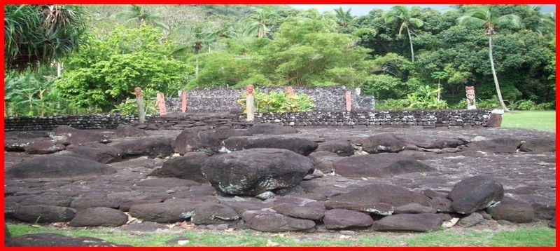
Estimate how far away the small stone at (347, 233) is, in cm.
547.3
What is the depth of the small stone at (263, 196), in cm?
675.0
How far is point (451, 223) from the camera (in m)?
5.771
